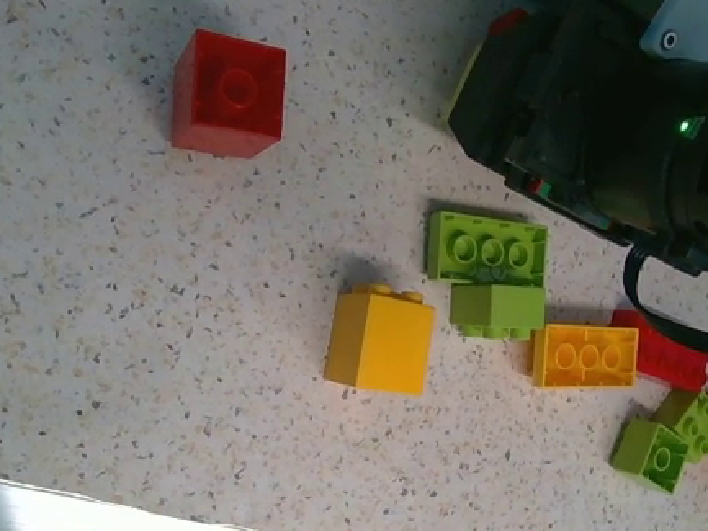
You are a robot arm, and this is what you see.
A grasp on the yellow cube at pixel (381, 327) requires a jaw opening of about 4.1 cm.
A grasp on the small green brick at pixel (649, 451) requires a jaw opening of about 4.0 cm.
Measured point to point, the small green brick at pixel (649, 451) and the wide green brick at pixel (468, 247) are 15.5 cm apart.
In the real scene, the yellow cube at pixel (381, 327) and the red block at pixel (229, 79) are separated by 10.7 cm, point to point.
